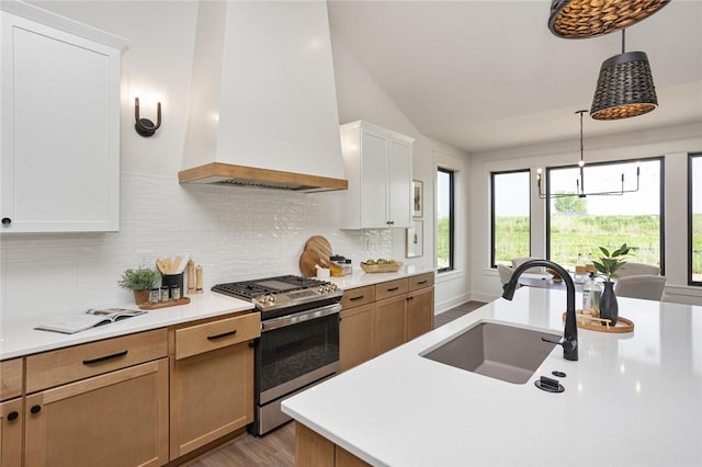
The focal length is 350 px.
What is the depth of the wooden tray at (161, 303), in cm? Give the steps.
Opposite edges: (139, 307), (190, 300)
True size: about 31.7 cm
Size in pixels = sqrt((190 - 139)^2 + (307 - 300)^2) = 51 px
Distance = focal length * true size / size in pixels = 350 * 31.7 / 51 = 217.5 cm
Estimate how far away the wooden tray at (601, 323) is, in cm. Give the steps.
Opposite edges: (576, 321), (634, 327)
True size: about 27.6 cm
Size in pixels = sqrt((634 - 576)^2 + (327 - 321)^2) = 58 px
Distance = focal length * true size / size in pixels = 350 * 27.6 / 58 = 166.6 cm
